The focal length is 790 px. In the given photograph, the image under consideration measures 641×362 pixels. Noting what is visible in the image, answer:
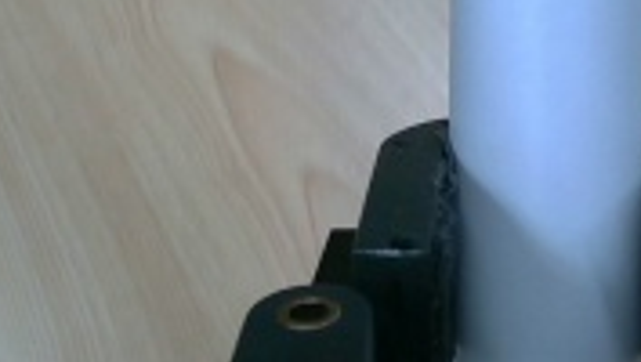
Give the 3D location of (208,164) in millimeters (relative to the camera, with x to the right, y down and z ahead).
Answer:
(-32, -5, 248)

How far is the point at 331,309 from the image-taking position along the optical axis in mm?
73

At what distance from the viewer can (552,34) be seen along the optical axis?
0.268 feet

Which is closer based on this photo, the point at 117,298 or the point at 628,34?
the point at 628,34

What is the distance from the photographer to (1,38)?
0.955 ft

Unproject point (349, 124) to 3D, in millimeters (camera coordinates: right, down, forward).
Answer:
(10, -17, 240)

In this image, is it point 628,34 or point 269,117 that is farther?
point 269,117

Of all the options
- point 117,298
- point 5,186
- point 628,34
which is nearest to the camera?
point 628,34

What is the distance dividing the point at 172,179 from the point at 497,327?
17.3 centimetres

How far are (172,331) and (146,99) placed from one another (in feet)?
0.251

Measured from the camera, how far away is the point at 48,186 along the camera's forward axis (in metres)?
0.261

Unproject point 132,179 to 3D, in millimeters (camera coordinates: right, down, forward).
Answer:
(-55, -1, 254)

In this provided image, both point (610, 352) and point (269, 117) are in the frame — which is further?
point (269, 117)

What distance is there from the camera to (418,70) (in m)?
0.241

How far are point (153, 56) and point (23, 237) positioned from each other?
2.67 inches

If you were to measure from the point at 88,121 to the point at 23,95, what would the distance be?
27 millimetres

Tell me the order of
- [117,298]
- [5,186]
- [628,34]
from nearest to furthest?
[628,34]
[117,298]
[5,186]

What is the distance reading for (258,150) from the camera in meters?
0.246

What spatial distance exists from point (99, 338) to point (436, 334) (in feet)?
0.580

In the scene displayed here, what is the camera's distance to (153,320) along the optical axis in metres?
0.233

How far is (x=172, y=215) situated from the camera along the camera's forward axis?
9.64 inches

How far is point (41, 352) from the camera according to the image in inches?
9.39
